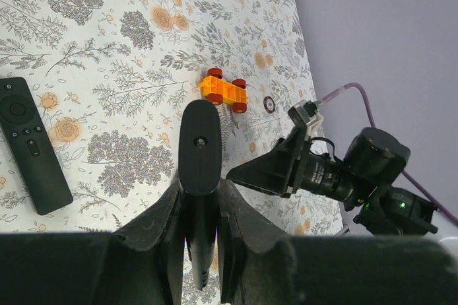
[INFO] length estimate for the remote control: 15 centimetres
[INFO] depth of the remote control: 30 centimetres
